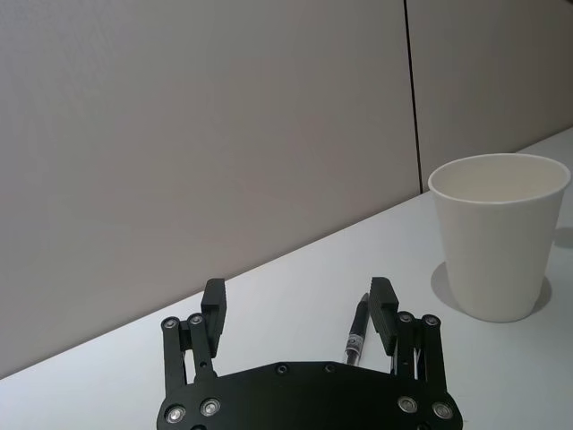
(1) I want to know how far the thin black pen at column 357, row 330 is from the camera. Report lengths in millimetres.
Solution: Approximately 292 millimetres.
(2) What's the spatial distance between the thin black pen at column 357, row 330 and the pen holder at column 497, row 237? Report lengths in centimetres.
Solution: Approximately 13.0 centimetres.
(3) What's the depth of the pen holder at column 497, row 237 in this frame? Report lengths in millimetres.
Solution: Approximately 224 millimetres.
